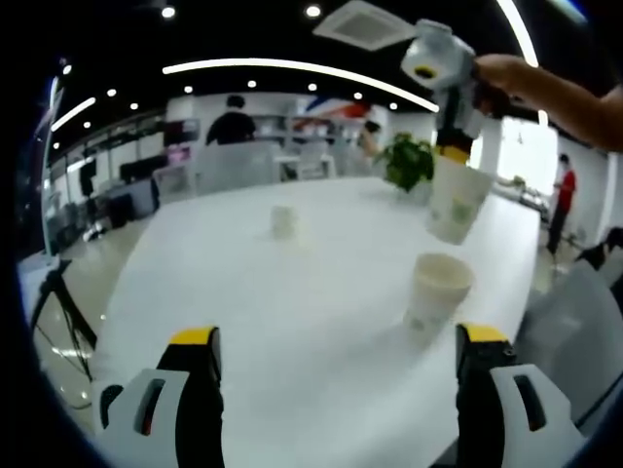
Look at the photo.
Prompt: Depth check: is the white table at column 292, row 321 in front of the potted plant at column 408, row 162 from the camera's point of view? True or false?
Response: True.

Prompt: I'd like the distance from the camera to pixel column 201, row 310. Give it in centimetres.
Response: Roughly 26.1 centimetres.

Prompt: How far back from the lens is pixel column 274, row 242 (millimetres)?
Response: Roughly 480 millimetres.

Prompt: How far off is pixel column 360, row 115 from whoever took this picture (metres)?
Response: Roughly 5.470 metres.

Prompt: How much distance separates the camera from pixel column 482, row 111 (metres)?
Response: Roughly 0.147 metres.

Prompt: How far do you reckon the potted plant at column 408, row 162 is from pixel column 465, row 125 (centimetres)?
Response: Roughly 61.4 centimetres.

